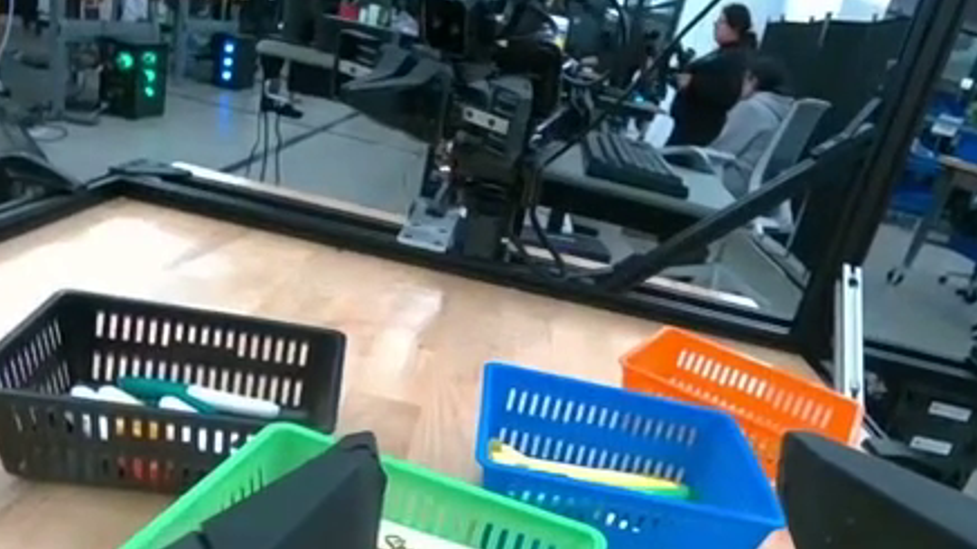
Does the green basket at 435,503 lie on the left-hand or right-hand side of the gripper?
left

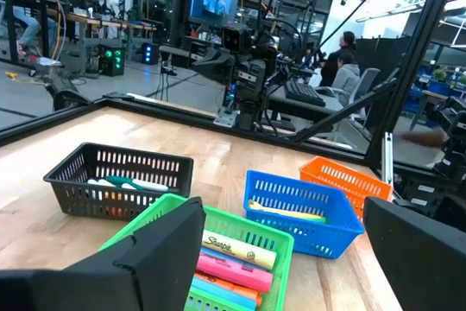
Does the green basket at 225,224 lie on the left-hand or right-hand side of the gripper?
left

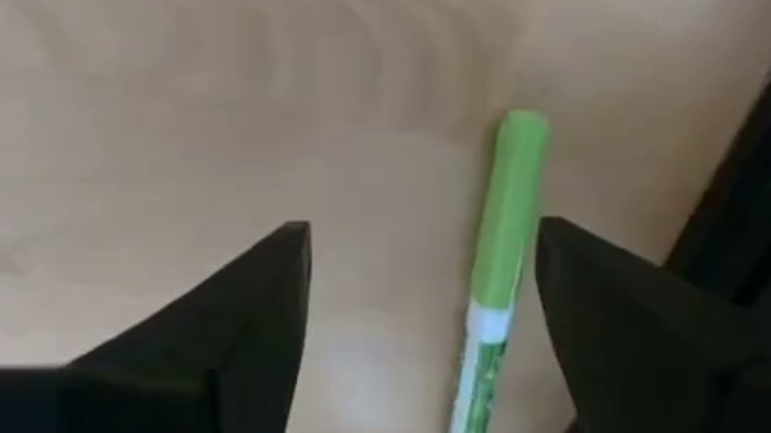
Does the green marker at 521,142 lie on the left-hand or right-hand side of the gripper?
right

